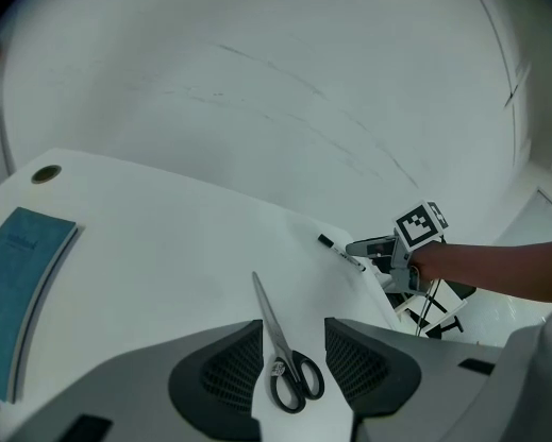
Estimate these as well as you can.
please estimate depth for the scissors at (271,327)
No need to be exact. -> 7 in.
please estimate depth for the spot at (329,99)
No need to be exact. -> 17 in.
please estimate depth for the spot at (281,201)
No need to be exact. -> 25 in.
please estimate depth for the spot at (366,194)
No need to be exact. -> 26 in.
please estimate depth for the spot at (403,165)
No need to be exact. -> 23 in.
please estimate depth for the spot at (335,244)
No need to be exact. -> 15 in.
